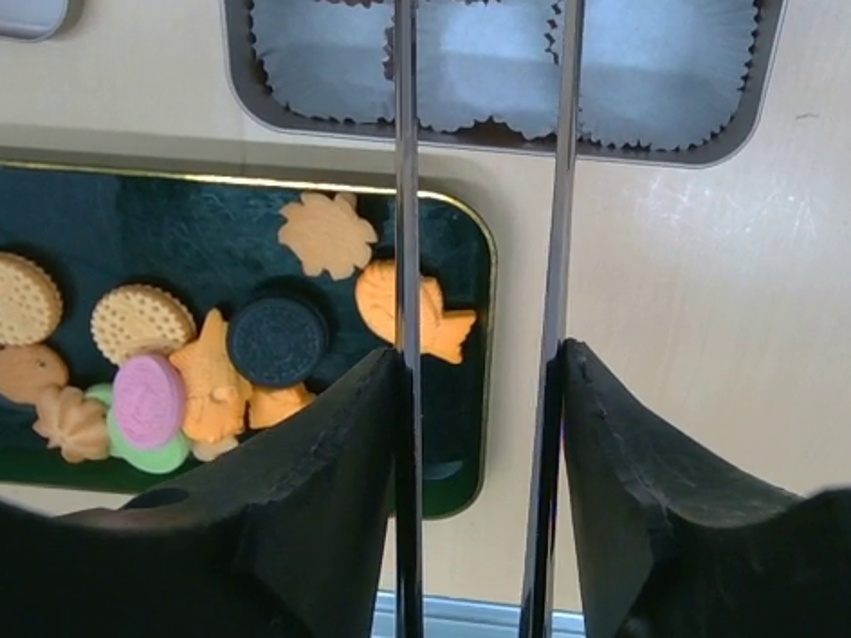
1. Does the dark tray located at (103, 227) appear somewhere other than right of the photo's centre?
yes
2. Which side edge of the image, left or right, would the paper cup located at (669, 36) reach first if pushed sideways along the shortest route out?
right
